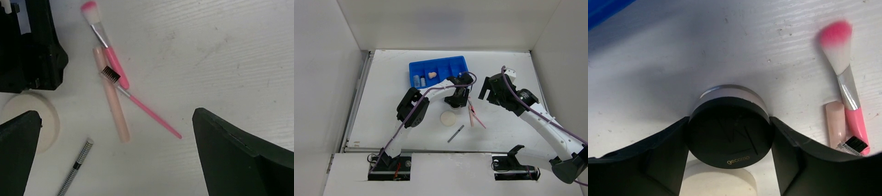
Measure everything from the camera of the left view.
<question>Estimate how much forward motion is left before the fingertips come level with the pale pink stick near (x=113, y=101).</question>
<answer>about 124 mm</answer>
